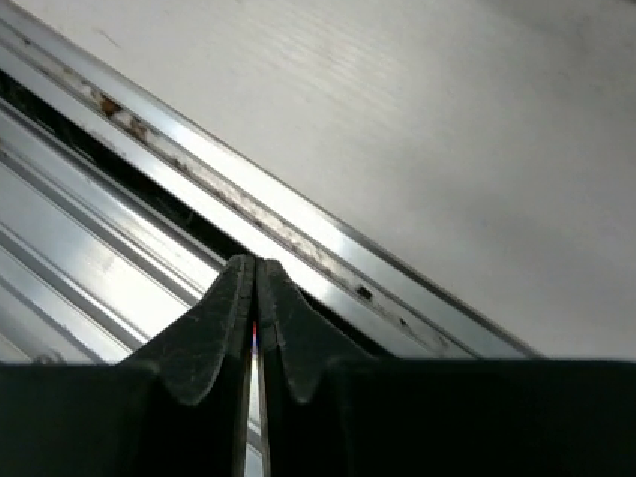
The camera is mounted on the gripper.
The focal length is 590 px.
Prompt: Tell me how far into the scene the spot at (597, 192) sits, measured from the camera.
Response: 0.211 metres

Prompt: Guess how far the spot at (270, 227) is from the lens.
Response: 0.227 metres

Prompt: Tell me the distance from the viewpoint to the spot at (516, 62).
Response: 0.213 metres

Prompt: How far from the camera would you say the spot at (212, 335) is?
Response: 0.093 metres

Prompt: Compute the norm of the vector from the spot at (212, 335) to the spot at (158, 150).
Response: 0.156 metres

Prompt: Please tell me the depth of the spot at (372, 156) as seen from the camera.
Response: 0.221 metres

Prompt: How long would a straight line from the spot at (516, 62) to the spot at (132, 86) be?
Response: 0.148 metres

